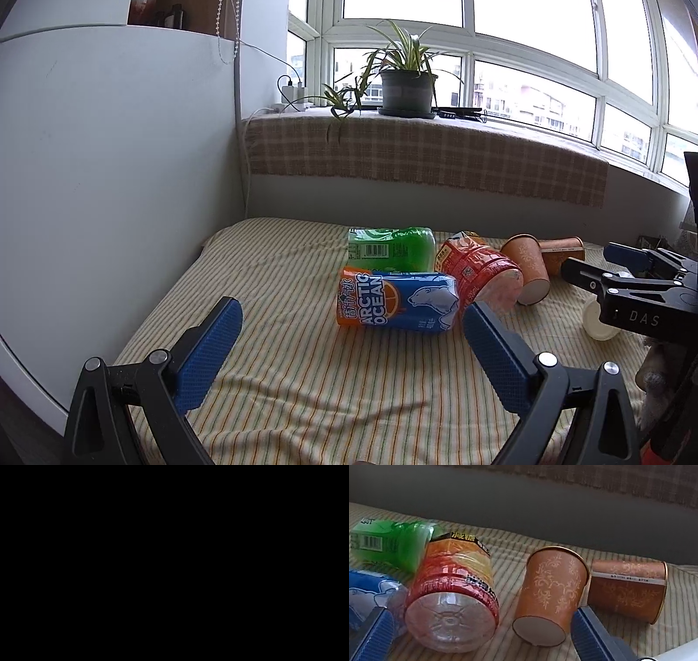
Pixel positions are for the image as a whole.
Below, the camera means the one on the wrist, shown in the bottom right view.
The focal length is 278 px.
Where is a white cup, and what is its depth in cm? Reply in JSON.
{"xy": [692, 655], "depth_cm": 15.5}
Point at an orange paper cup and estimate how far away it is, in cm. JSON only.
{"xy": [550, 597], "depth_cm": 24.0}
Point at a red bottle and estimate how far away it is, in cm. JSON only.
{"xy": [456, 597], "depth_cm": 21.1}
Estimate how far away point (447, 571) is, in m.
0.23
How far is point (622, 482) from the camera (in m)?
0.43
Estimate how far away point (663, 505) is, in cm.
41.4
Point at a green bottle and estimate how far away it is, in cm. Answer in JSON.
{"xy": [393, 543], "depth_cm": 32.2}
